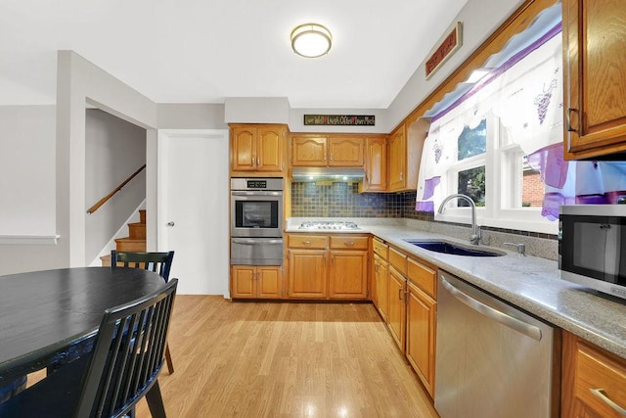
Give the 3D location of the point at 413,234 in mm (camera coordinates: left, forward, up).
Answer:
(-1044, 2621, -265)

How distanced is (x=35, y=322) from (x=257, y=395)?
1239 millimetres

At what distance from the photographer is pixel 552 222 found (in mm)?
1403

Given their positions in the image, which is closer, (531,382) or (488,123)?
(531,382)

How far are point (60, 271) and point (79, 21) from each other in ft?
5.95

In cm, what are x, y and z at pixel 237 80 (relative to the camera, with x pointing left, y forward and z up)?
(81, 268, 136)

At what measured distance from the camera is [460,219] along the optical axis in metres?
2.29

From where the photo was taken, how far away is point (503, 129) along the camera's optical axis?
6.07 feet

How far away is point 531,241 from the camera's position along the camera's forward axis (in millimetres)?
1483

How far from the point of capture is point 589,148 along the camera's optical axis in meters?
0.86

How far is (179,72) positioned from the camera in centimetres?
254

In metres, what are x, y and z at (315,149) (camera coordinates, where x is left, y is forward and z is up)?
(-0.03, 3.39, 0.80)

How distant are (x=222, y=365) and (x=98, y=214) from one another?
3259 mm

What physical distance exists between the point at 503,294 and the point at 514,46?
137 centimetres

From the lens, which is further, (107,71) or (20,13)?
(107,71)

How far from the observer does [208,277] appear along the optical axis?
3.42 metres

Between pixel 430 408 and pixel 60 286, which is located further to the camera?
pixel 430 408

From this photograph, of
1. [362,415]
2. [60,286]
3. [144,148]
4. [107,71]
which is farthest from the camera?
[144,148]

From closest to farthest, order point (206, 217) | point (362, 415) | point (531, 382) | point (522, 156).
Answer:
point (531, 382)
point (362, 415)
point (522, 156)
point (206, 217)

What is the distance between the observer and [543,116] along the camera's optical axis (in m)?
1.32

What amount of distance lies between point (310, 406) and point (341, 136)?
290 cm

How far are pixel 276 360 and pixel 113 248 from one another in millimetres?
3407

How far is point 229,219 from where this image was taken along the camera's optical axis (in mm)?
3215
